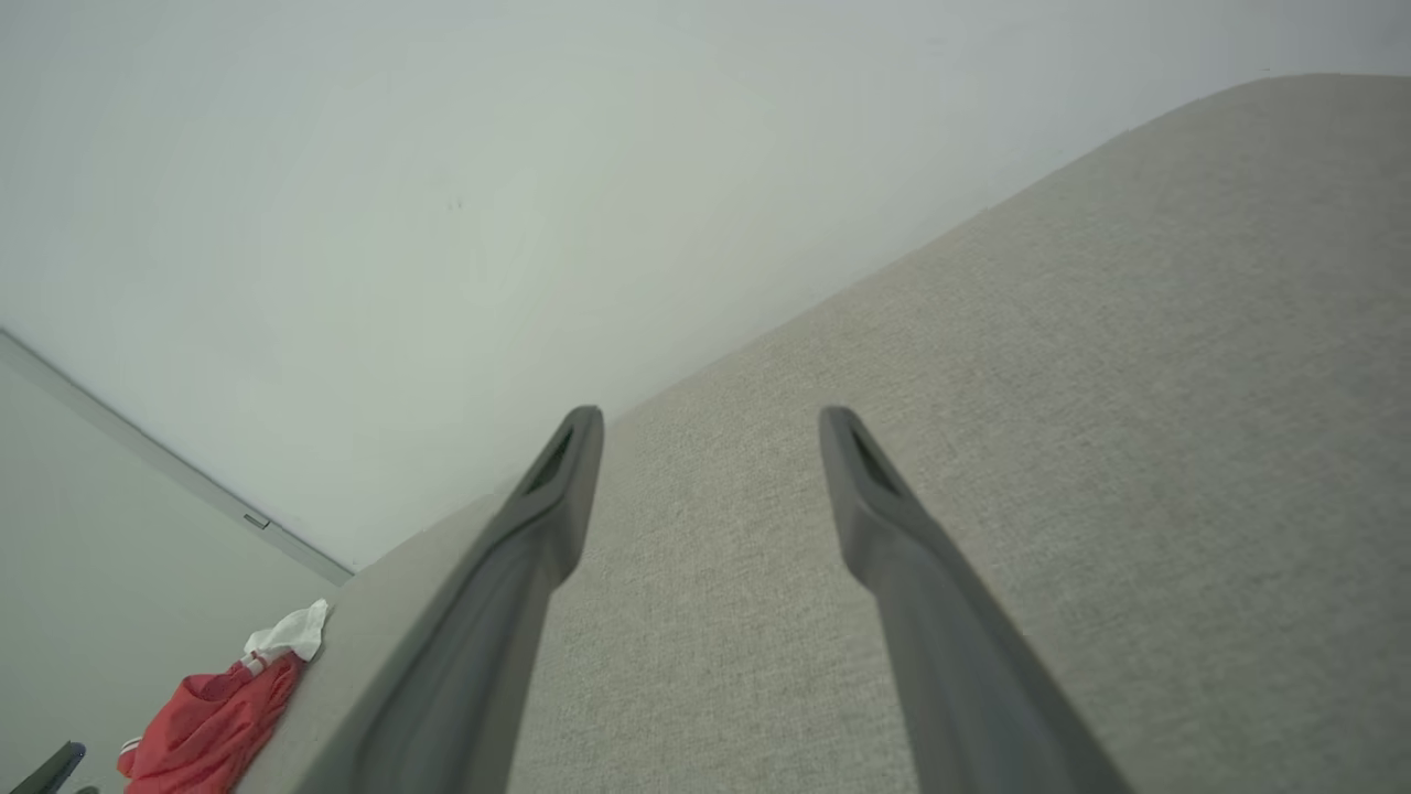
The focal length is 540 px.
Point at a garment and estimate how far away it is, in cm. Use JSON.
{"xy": [216, 717], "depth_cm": 42.6}
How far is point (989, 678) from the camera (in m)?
0.060
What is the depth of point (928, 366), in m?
0.304
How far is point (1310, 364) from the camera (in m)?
0.189
